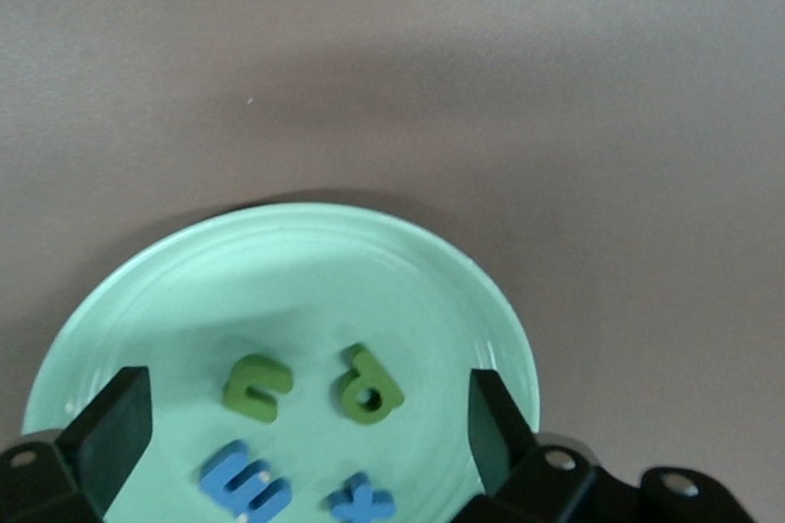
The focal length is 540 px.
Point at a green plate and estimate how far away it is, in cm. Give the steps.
Position in the image: (293, 285)
Endpoints: (43, 363), (533, 363)
Size in pixels = 533 − 43 = 490 px
Actual size ≈ 18.2 cm
Depth = focal length × actual size ÷ size in pixels = 540 × 18.2 ÷ 490 = 20.1 cm
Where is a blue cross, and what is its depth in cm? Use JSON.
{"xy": [359, 502], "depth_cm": 23.6}
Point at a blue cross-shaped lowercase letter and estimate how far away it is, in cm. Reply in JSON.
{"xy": [234, 481], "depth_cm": 22.9}
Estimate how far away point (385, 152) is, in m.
0.22
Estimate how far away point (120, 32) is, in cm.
19.4
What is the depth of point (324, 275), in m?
0.22
